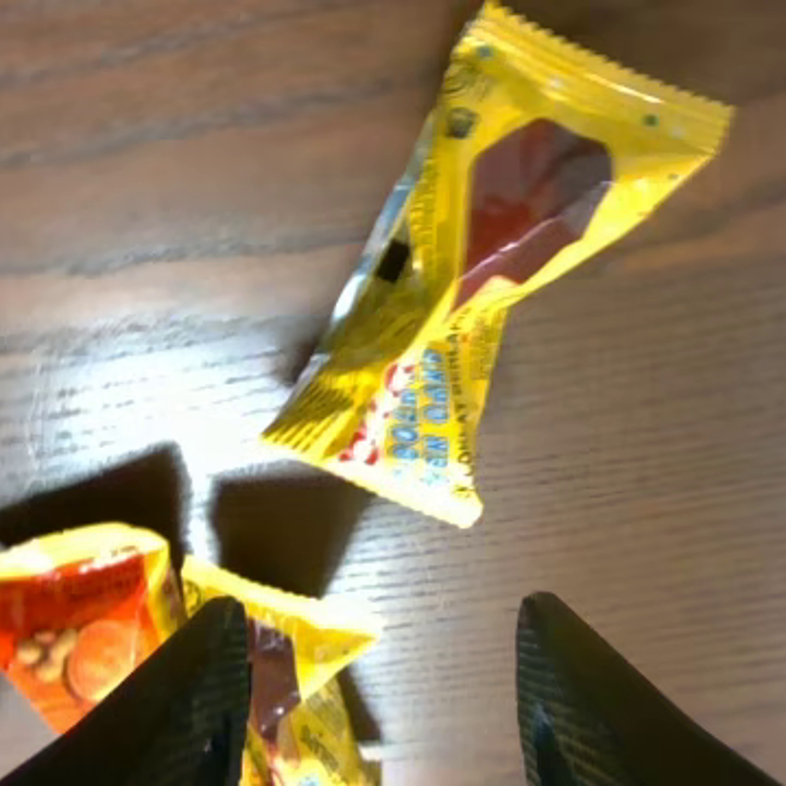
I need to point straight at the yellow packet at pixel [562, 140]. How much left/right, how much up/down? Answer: right: 0.034 m, up: 0.059 m
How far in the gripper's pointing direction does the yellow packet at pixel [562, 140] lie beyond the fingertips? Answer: roughly 0.066 m
